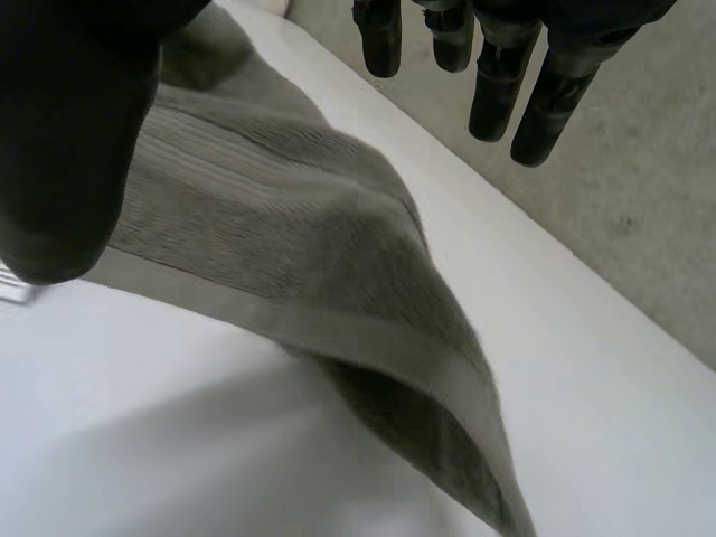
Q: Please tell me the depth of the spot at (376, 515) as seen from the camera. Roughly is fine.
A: around 8 in
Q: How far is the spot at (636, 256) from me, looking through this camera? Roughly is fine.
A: around 23 in
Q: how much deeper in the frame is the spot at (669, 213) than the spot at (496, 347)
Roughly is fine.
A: around 6 in
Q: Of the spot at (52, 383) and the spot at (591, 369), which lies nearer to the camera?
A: the spot at (52, 383)
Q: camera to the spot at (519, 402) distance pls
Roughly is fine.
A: around 14 in
